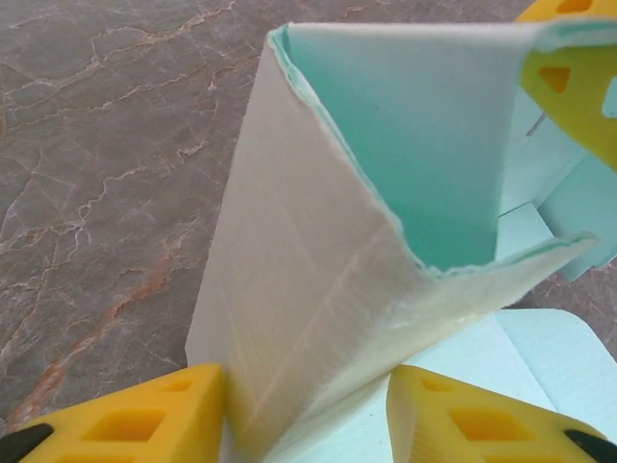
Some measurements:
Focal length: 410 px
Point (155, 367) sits 6 in from the camera.
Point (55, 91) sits 7 in from the camera.
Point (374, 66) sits 2 in from the camera.
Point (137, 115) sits 7 in from the camera.
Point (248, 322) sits 3 in from the camera.
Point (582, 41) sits 3 in from the camera.
